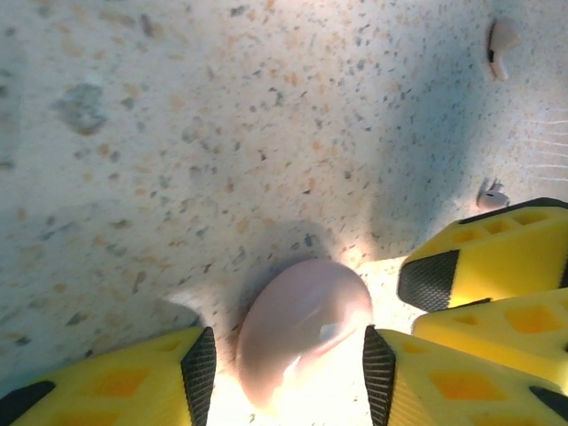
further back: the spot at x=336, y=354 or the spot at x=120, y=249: spot at x=336, y=354
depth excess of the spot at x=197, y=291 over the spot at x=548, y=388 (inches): 1.1
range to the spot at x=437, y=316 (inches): 4.0
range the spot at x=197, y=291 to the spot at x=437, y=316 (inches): 2.7
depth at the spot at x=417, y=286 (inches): 5.3
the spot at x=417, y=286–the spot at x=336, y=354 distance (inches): 2.0
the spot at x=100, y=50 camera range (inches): 2.5
